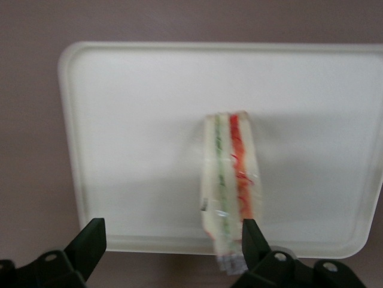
**Question:** Hey, is the hand aimed at the sandwich located at (x=231, y=192) to within about 0.03m? Return a boolean.
**Answer:** false

**Question:** If the gripper moves 0.03m in the direction it points, is it still short of the sandwich located at (x=231, y=192), or not? Return a boolean.
**Answer:** true

